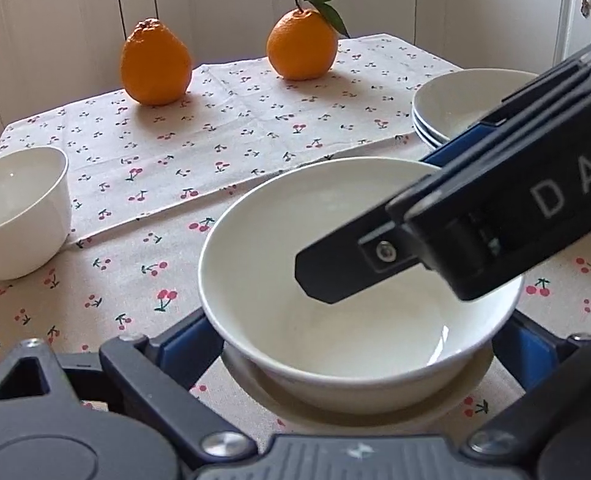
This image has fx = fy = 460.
### Does the gap between the lens and the point at [462, 2] exceed 0.82 m?
Yes.

### Estimate the distance that separates the point at [150, 116] and the point at [298, 164].
0.198 m.

### need distance the point at [369, 1] to the point at [371, 230]
1.266 m.

### Camera-to-point at [185, 230] range?
0.303 m.

